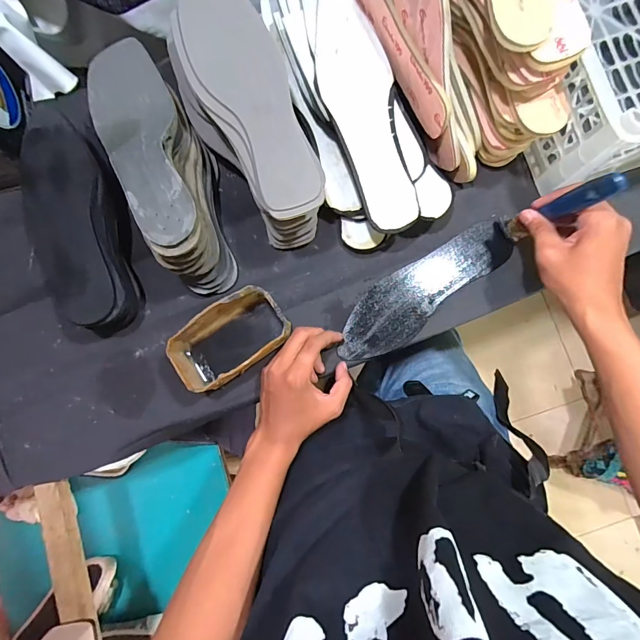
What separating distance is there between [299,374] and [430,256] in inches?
8.81

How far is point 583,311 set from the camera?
38.3cm

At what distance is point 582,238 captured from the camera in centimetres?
38.0

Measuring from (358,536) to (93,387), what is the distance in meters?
0.362

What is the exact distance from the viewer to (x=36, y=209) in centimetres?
44.1

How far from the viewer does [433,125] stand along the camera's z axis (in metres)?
0.446

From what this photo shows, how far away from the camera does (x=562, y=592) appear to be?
0.804 feet

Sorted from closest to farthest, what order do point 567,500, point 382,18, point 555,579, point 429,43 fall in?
point 555,579 → point 429,43 → point 382,18 → point 567,500

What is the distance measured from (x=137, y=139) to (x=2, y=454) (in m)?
0.401

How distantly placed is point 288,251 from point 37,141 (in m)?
0.299

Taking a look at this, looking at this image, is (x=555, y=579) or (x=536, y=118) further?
(x=536, y=118)

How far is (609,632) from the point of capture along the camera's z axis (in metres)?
0.212

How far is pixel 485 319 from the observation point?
131.0cm

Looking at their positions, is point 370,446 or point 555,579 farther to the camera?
point 370,446

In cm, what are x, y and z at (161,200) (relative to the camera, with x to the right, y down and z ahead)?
(-15.2, -11.4, 38.2)

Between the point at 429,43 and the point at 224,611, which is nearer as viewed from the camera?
the point at 224,611

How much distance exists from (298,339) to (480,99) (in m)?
0.345

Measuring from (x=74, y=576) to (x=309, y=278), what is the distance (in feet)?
1.547

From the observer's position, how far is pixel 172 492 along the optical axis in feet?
2.379

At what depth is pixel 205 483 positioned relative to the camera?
2.379 ft

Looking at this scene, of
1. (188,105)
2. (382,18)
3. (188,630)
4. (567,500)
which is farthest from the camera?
(567,500)

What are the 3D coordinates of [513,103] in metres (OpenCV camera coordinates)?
(0.200, -0.224, 0.413)

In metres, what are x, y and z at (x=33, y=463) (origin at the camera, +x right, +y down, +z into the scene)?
(-0.342, 0.171, 0.476)
